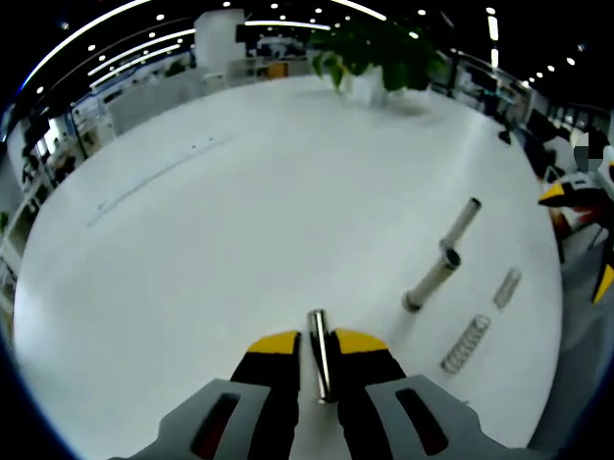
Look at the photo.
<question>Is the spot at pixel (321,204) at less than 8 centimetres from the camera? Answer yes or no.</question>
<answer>No.</answer>
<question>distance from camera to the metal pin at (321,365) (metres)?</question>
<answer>Around 0.10 metres.</answer>
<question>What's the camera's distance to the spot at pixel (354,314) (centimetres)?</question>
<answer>13 centimetres, roughly.</answer>
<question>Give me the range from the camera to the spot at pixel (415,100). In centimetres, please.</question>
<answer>Depth: 65 centimetres.</answer>
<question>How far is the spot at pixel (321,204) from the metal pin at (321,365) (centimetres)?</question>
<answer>I'd say 14 centimetres.</answer>
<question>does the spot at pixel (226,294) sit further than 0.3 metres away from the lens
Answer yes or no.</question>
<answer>No.</answer>
